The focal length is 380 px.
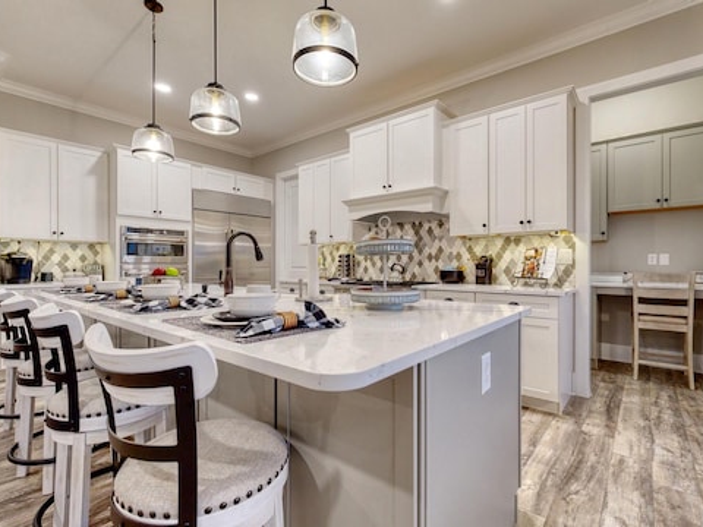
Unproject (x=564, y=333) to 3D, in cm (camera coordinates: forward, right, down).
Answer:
(277, 161, 52)

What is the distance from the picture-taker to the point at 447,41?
3135mm

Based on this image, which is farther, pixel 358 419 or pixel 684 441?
pixel 684 441

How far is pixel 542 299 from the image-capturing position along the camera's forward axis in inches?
107

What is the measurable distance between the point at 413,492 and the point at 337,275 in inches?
160

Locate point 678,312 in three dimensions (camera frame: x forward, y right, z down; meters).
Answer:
(3.21, 2.89, 0.43)

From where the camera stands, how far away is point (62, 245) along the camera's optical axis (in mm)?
4422

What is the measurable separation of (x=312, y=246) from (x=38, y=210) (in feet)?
12.6

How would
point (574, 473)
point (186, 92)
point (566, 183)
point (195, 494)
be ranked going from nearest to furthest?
point (195, 494)
point (574, 473)
point (566, 183)
point (186, 92)

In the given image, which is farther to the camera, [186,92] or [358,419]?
[186,92]

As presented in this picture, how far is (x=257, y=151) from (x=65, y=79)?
258 cm

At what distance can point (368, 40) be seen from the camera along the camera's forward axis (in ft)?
10.3

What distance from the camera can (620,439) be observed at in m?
2.24

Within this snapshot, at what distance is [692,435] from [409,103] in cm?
373

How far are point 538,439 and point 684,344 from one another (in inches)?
102

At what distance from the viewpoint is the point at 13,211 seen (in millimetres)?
3836

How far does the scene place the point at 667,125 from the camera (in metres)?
3.85

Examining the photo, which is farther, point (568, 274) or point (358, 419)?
point (568, 274)

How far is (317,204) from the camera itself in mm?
4820

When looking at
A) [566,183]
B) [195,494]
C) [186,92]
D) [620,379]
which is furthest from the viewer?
[186,92]

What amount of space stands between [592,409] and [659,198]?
7.94ft

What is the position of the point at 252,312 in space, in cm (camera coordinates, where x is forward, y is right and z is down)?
(123, -32, 16)

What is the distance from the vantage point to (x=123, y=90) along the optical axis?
410 centimetres
